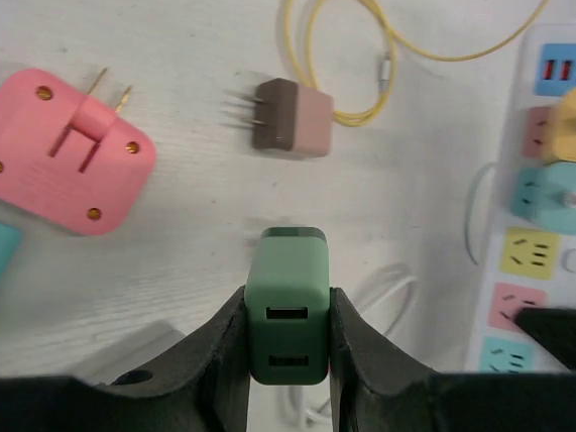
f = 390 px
Input: quick one: does the strip at pixel x=551, y=264 move right or left to get to the pink adapter at pixel x=67, y=164?
Output: left
Input: depth check: moving the teal plug at pixel x=556, y=197 to the green two-port USB plug at pixel x=286, y=321, does it go closer to the camera or farther from it?
Output: closer
Input: In the wrist camera image, does the green two-port USB plug at pixel x=286, y=321 need to be moved right or left to be at the strip at pixel x=551, y=264?
Output: right
Input: Hey, can you tell me if the green two-port USB plug at pixel x=286, y=321 is narrower than 40 millimetres? Yes or no?
Output: yes
Input: From the camera's view, does the teal plug at pixel x=556, y=197 sit to the right or to the left of the green two-port USB plug at pixel x=286, y=321?
Output: right
Input: which direction does the brown-pink plug at pixel x=294, y=118 need to be dragged to reach the teal plug at pixel x=556, y=197, right or left?
Output: right
Input: Look at the green two-port USB plug at pixel x=286, y=321. Is the brown-pink plug at pixel x=294, y=118 farther from the camera than that, or closer?
Output: farther
